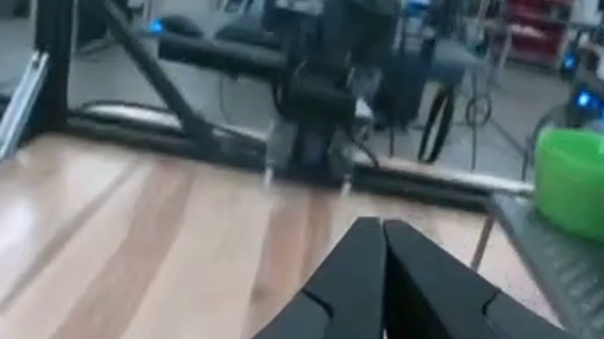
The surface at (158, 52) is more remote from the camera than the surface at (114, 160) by 45 cm.
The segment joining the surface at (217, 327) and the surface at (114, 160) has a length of 35 cm.
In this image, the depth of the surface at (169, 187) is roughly 70 cm.
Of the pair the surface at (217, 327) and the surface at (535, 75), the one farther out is the surface at (535, 75).
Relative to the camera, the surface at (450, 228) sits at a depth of 74 cm.
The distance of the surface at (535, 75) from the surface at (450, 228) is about 359 cm.
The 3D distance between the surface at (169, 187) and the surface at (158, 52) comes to 57 cm.
